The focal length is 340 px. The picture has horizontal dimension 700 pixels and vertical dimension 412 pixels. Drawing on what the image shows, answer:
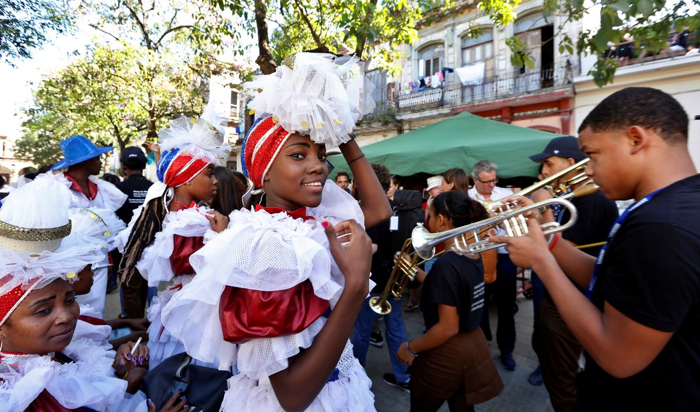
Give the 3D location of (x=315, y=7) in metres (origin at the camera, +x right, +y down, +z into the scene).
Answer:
(-0.68, -3.87, 6.65)

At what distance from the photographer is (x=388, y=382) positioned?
379cm

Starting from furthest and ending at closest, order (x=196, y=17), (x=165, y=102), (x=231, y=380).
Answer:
(x=165, y=102), (x=196, y=17), (x=231, y=380)

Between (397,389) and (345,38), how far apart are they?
5354 mm

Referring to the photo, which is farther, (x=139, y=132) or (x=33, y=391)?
(x=139, y=132)

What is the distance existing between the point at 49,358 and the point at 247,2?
247 inches

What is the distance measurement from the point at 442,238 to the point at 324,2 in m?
6.56

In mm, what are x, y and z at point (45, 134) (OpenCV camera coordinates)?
(-20672, -4847, 23172)

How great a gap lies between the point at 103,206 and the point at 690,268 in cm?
528

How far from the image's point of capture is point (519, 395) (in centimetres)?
352

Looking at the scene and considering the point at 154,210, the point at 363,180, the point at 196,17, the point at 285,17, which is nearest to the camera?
the point at 363,180

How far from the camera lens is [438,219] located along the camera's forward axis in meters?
2.68

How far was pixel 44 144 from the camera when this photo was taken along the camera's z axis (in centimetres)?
2527

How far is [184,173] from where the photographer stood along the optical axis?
2.89 meters

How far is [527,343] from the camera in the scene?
4.62m

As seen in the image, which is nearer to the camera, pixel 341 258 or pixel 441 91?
pixel 341 258

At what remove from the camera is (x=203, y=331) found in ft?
4.17

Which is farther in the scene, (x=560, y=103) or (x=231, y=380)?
(x=560, y=103)

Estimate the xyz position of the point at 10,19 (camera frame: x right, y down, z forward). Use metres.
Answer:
(-5.62, -3.09, 5.66)

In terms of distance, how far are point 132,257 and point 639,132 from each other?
340cm

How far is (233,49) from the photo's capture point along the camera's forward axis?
27.2 ft

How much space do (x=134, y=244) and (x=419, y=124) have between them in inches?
603

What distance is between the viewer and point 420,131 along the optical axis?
809 centimetres
